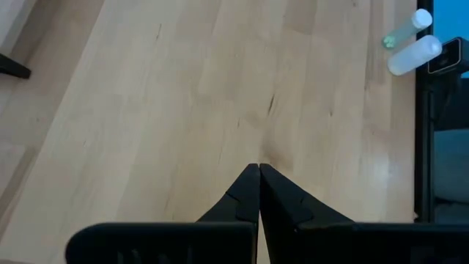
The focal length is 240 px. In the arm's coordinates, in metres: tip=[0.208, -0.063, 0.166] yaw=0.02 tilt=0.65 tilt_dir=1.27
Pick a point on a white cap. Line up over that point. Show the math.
White cap: at (422, 19)
Spot straight below the gripper: (210, 189)
Error right in the picture ≈ 0.277 m
Error up in the picture ≈ 0.226 m
Picture right, in the arm's axes = (cos(yaw), sin(yaw)) = (cos(0.02), sin(0.02)) = (1.000, 0.020)
Picture up, in the arm's axes = (-sin(yaw), cos(yaw)) = (-0.020, 1.000)
Move = error right * picture right + error up * picture up = 0.277 * (1.000, 0.020) + 0.226 * (-0.020, 1.000) = (0.272, 0.232) m
Target = tip + move = (0.208, -0.063) + (0.272, 0.232) = (0.480, 0.169) m
Distance to move = sqrt(0.272^2 + 0.232^2) = 0.358 m
Lined up to begin with (within 0.02 m)? 0.358 >= 0.02, so no
